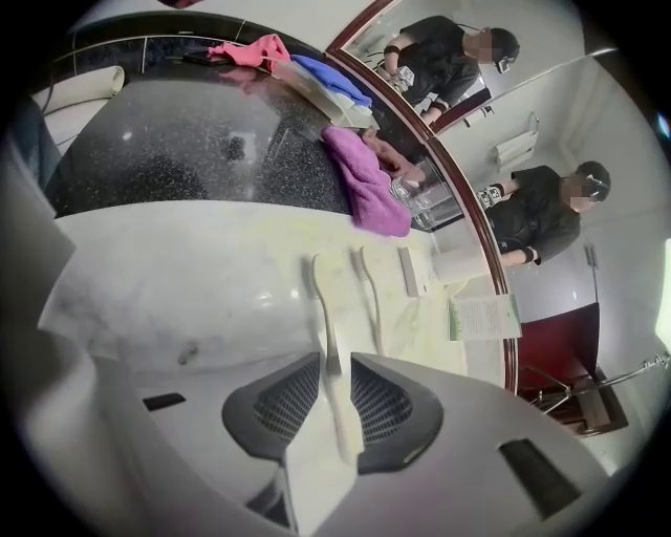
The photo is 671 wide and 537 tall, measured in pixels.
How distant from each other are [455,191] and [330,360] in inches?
17.01

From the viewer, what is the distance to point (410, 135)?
331mm

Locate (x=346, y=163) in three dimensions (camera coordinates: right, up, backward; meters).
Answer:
(0.011, 0.138, -0.175)

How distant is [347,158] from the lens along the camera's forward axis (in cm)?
17.3

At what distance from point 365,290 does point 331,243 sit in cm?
5.8

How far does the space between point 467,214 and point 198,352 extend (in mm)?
474

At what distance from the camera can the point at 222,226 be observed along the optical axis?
9.4 cm

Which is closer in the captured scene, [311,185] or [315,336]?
[315,336]

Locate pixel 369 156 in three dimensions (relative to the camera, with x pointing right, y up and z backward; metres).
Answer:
(0.048, 0.177, -0.207)

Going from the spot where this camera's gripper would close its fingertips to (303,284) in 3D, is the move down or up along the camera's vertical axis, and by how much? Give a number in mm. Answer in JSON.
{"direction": "up", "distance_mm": 44}

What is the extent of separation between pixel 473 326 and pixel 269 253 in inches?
14.68

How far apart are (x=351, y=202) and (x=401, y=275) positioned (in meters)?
0.12

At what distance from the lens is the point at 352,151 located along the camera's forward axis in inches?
6.96

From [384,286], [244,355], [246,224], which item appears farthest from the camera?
[384,286]

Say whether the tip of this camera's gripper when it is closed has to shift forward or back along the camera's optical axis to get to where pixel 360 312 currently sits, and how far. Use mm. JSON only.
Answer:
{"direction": "forward", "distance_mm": 42}

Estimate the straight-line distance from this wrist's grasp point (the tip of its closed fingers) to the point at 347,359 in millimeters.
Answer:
30

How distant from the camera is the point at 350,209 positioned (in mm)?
185

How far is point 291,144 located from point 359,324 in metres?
0.22

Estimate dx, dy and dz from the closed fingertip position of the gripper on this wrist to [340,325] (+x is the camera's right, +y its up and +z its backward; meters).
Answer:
(0.009, 0.009, -0.024)

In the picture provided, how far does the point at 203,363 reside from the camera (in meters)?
0.07

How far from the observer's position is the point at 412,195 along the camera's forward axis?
0.776ft

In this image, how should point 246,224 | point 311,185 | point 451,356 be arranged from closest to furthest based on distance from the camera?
point 246,224 < point 311,185 < point 451,356

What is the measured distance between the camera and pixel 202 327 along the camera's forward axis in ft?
0.24

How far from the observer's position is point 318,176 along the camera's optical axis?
0.17m

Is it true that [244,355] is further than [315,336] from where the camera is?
No

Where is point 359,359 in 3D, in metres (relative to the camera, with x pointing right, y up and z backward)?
(0.014, -0.056, -0.096)
